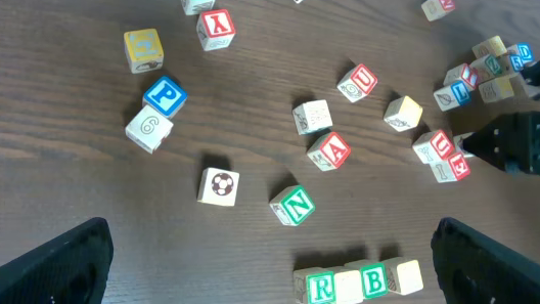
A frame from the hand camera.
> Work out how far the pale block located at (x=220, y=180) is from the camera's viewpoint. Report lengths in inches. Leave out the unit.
12.0
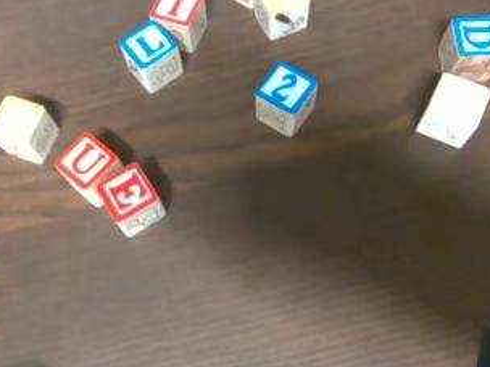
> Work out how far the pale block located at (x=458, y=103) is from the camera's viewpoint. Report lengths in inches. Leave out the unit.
12.5
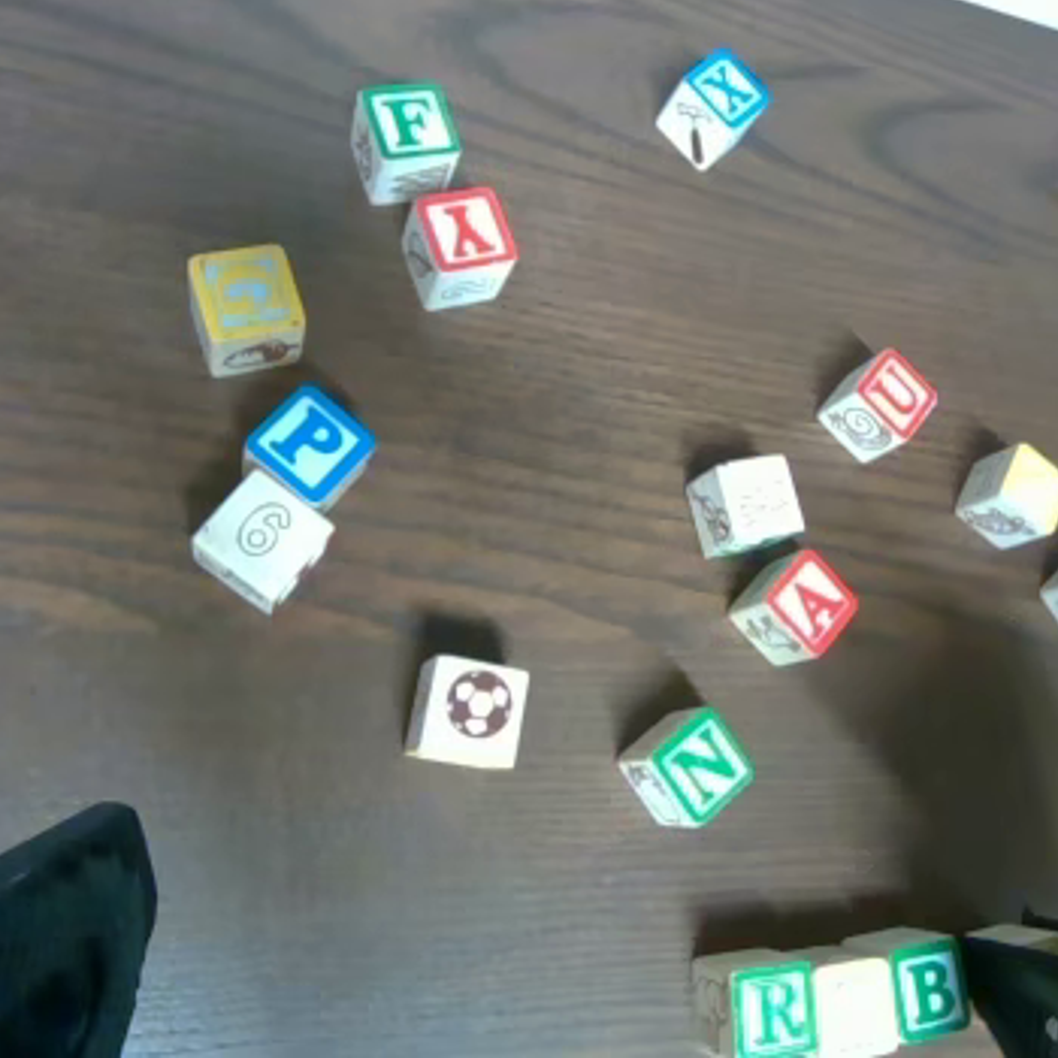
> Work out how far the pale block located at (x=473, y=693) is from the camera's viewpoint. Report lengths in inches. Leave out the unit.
12.0
